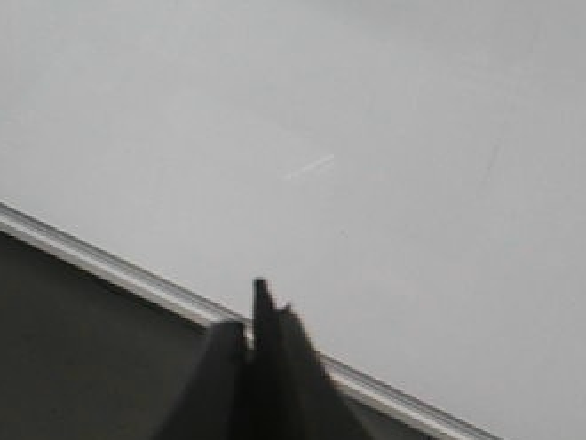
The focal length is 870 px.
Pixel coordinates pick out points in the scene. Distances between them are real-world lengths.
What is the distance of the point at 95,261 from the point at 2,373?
2.475ft

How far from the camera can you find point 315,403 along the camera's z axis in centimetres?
9.1

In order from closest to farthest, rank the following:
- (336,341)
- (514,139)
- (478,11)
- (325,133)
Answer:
1. (478,11)
2. (514,139)
3. (325,133)
4. (336,341)

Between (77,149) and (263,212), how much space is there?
0.355 feet

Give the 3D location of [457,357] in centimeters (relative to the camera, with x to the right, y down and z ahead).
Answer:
(8.4, 7.0, 46.4)

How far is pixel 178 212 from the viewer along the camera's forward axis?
0.470 meters

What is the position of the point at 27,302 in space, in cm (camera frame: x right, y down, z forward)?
(-36.8, 11.4, 121.1)

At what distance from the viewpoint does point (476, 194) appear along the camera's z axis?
41.4 cm

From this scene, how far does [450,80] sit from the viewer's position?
389mm

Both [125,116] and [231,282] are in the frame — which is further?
[231,282]

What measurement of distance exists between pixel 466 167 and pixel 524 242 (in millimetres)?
46

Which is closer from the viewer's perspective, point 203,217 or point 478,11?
point 478,11

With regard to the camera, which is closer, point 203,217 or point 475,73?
point 475,73

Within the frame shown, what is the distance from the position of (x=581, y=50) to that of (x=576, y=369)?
0.164m

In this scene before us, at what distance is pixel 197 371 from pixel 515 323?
36.6cm

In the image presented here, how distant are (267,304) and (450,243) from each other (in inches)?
11.86

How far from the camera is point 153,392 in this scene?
1191 mm

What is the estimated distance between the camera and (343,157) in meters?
0.425

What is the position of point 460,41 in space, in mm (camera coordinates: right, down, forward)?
(73, -77, 379)

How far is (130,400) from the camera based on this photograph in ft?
3.889

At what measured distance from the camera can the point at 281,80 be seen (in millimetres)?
413

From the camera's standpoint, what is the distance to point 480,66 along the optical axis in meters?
0.382

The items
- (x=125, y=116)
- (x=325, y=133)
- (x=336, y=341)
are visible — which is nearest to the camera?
(x=325, y=133)
